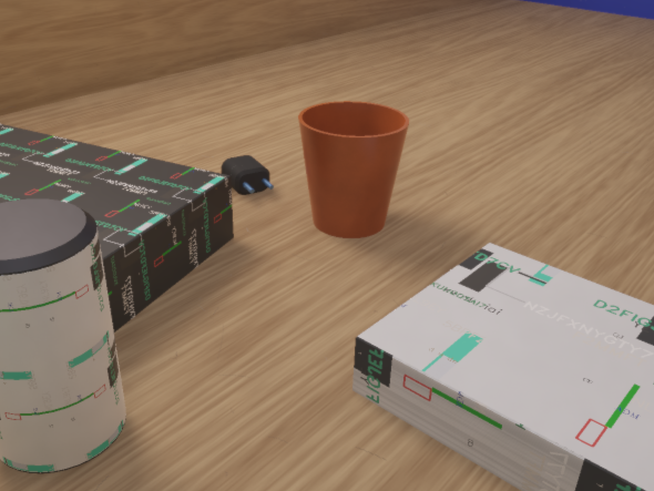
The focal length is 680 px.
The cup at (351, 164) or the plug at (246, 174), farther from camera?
plug

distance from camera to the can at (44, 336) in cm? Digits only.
29.3

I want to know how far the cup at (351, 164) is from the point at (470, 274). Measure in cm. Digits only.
13.3

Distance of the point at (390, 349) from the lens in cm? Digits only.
36.3

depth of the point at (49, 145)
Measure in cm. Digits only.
56.3

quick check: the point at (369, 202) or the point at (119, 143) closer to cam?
point at (369, 202)

